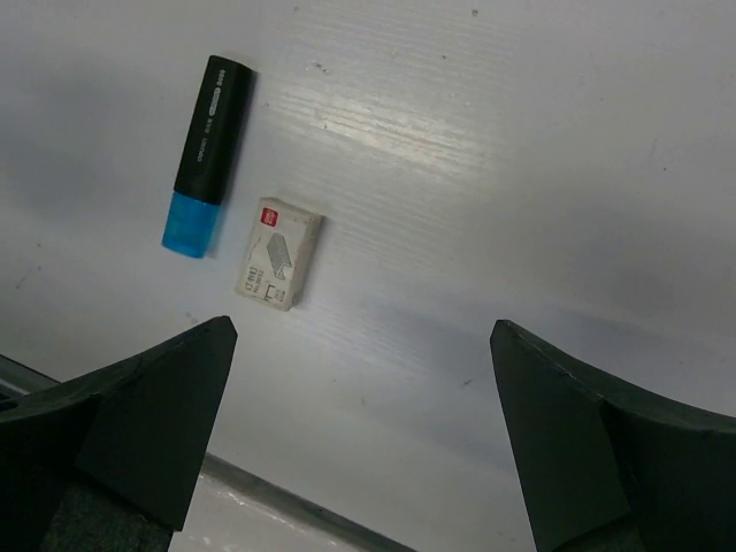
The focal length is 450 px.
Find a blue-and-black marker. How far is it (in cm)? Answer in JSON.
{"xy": [202, 177], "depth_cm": 23.6}
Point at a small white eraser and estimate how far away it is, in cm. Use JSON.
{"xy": [284, 230], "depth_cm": 22.9}
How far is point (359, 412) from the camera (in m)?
0.25
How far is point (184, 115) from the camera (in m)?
0.25
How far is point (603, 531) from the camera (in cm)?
7.7
